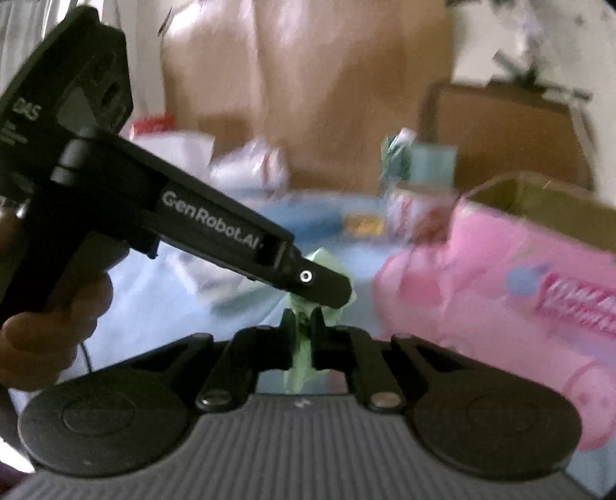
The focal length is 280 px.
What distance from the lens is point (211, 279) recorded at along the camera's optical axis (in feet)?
0.73

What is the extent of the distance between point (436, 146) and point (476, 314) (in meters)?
0.32

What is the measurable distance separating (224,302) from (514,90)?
1.798 feet

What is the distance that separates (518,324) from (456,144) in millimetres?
372

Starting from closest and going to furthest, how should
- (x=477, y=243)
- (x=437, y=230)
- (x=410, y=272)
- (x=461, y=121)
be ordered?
(x=477, y=243), (x=410, y=272), (x=437, y=230), (x=461, y=121)

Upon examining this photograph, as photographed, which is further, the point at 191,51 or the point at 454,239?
the point at 191,51

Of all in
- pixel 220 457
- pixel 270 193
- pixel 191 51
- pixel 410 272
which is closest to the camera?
pixel 220 457

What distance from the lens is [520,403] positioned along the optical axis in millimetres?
43

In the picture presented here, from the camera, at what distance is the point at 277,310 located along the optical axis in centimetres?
20.9

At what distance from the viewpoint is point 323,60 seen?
1.581ft

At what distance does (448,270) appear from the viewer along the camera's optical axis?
0.767ft

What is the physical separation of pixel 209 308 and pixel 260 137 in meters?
0.51

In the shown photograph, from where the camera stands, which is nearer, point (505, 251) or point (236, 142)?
point (505, 251)

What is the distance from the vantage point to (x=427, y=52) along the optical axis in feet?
1.27

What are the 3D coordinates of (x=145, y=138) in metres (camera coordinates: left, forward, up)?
(0.234, 0.361, 0.162)

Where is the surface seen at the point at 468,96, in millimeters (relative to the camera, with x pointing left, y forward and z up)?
(-288, 383, 259)

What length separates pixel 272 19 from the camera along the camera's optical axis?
48.0 cm

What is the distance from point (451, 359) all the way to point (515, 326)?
0.499ft

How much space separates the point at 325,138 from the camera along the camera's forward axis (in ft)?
1.83

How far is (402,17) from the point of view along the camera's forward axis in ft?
1.21

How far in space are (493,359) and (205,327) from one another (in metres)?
0.20

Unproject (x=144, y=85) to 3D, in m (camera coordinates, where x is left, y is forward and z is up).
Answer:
(0.507, 0.710, 0.516)

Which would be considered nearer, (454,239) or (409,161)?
(454,239)
